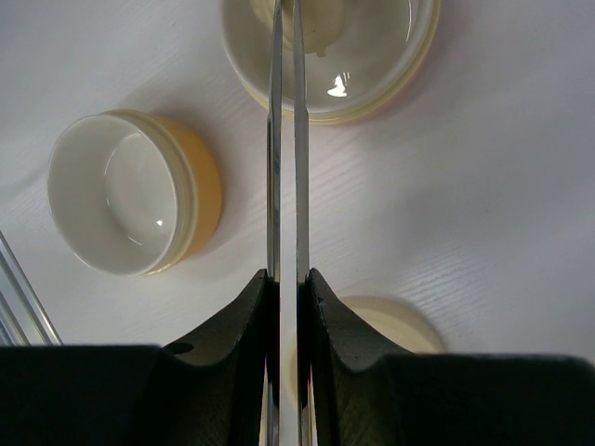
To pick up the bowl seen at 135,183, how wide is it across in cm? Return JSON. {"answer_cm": 12.1}
